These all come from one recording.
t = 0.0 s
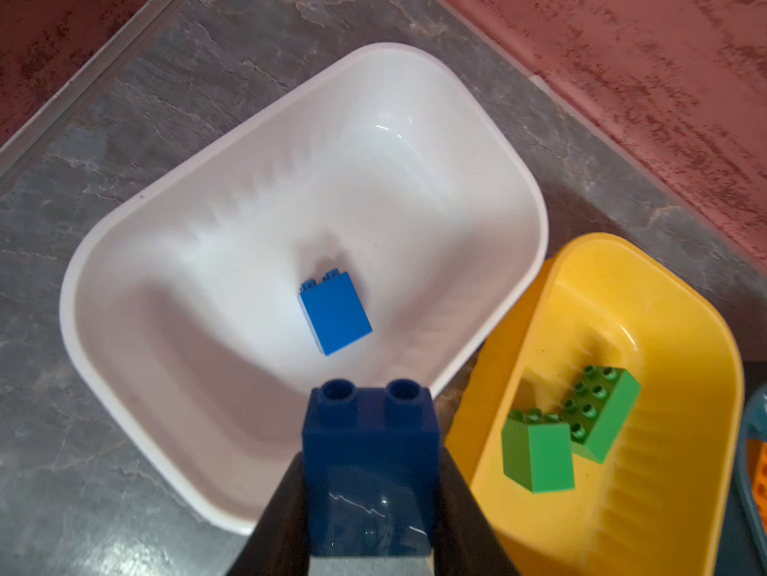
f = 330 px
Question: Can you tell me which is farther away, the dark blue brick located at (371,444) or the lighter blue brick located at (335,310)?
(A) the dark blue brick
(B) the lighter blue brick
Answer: (B) the lighter blue brick

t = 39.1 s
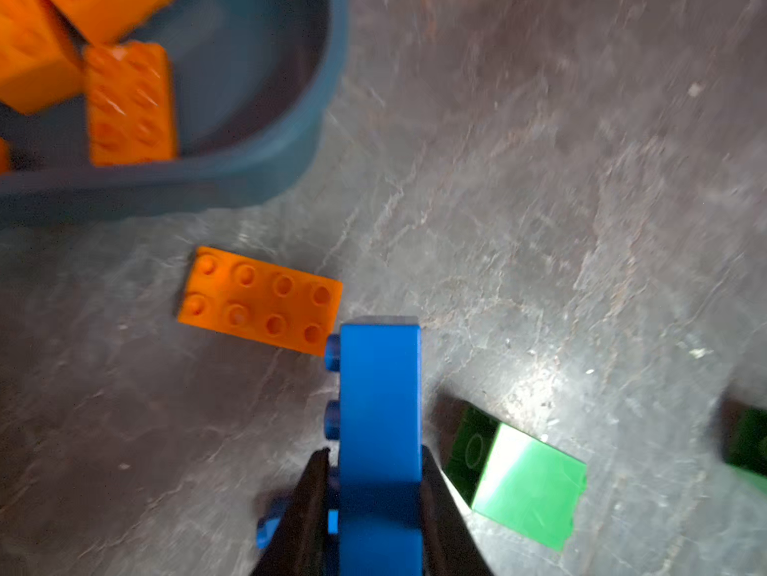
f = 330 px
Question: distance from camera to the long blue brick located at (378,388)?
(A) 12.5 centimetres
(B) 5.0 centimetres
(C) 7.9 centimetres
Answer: (C) 7.9 centimetres

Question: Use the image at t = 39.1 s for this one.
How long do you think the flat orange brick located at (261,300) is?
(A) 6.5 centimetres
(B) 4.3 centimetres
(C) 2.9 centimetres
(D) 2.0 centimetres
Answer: (A) 6.5 centimetres

